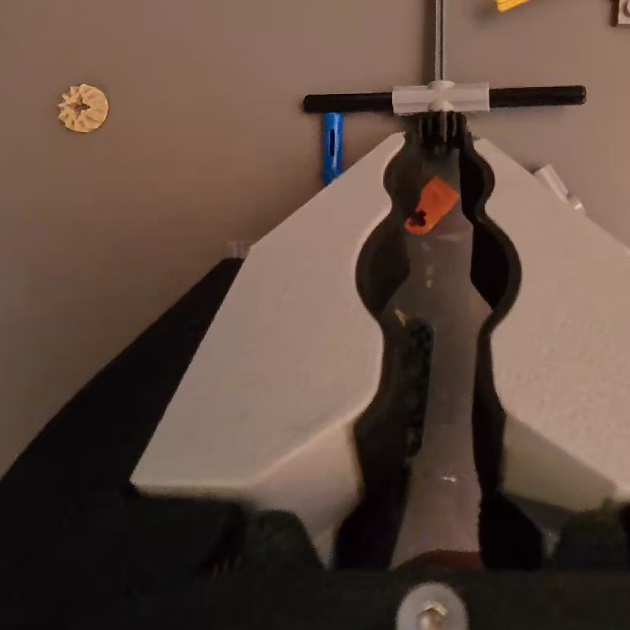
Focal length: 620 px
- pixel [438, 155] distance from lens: 150 mm
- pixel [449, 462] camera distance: 157 mm
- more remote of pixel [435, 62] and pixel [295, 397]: pixel [435, 62]
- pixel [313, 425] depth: 74 mm
